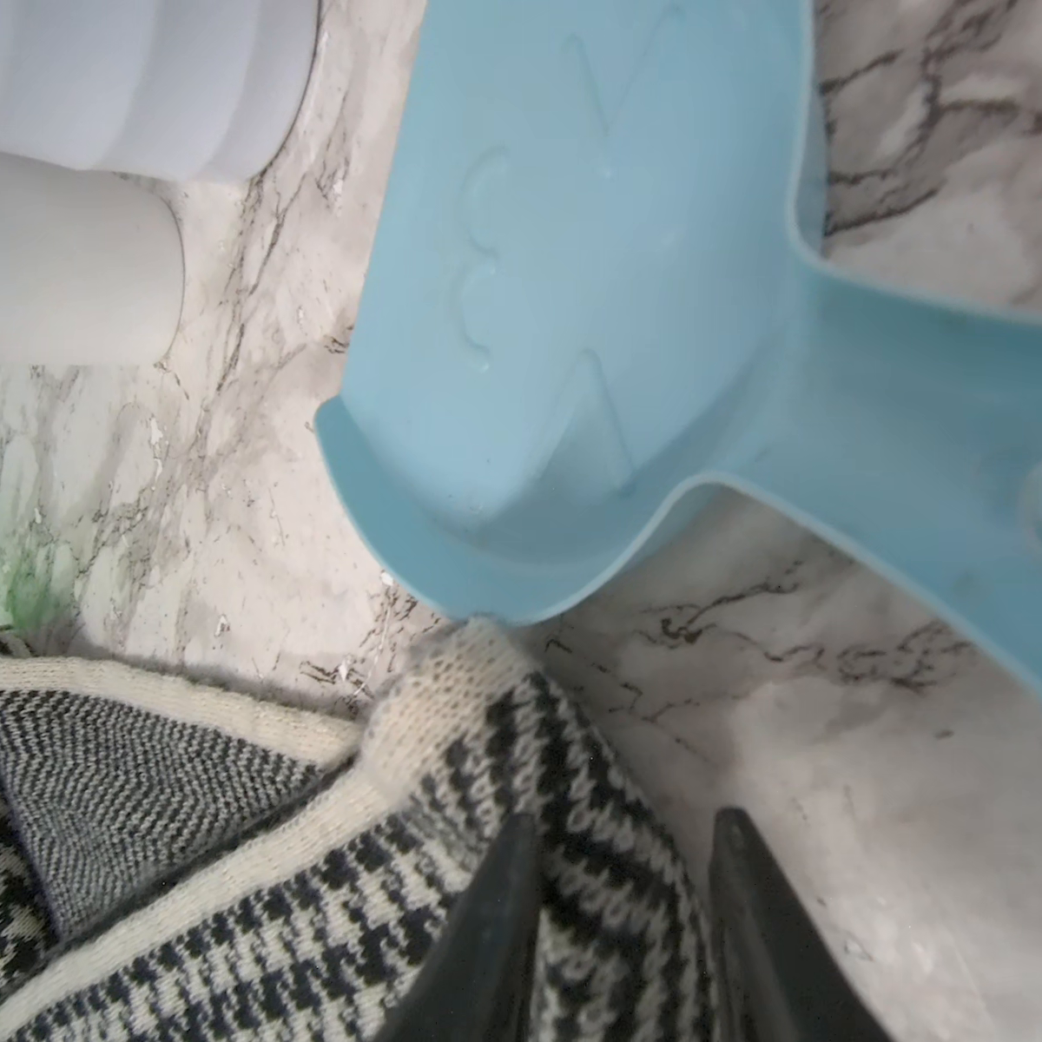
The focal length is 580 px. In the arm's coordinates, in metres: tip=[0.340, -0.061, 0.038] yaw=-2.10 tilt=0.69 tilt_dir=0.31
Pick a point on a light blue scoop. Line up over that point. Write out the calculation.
Light blue scoop: at (614, 345)
Where the gripper would land: (695, 772)
Gap right in the image ≈ -0.017 m
Gap up in the image ≈ 0.085 m
Image right, in the arm's axes = (cos(yaw), sin(yaw)) = (cos(-2.10), sin(-2.10)) = (-0.505, -0.863)
Image up, in the arm's axes = (-sin(yaw), cos(yaw)) = (0.863, -0.505)
Move = gap right * image right + gap up * image up = -0.017 * (-0.505, -0.863) + 0.085 * (0.863, -0.505) = (0.082, -0.028) m
New position = tip + move = (0.340, -0.061) + (0.082, -0.028) = (0.422, -0.089) m
Distance to move = sqrt(0.082^2 + (-0.028)^2) = 0.087 m
Lined up before the move (within 0.02 m)? 0.087 >= 0.02, so no
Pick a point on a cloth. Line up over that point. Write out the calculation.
Cloth: at (145, 834)
Where the gripper would land: (695, 772)
Gap right in the image ≈ -0.257 m
Gap up in the image ≈ -0.084 m
Image right, in the arm's axes = (cos(yaw), sin(yaw)) = (cos(-2.10), sin(-2.10)) = (-0.505, -0.863)
Image up, in the arm's axes = (-sin(yaw), cos(yaw)) = (0.863, -0.505)
Move = gap right * image right + gap up * image up = -0.257 * (-0.505, -0.863) + (-0.084) * (0.863, -0.505) = (0.057, 0.264) m
New position = tip + move = (0.340, -0.061) + (0.057, 0.264) = (0.397, 0.203) m
Distance to move = sqrt(0.057^2 + 0.264^2) = 0.270 m
Lined up before the move (within 0.02 m)? 0.270 >= 0.02, so no
